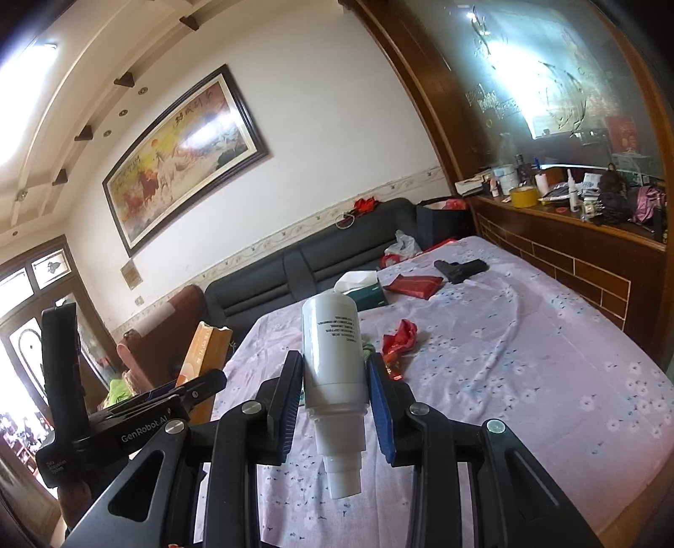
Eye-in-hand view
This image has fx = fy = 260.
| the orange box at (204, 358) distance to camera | 19.7cm. |
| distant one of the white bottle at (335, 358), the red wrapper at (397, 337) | The red wrapper. |
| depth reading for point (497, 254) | 61.2cm. |
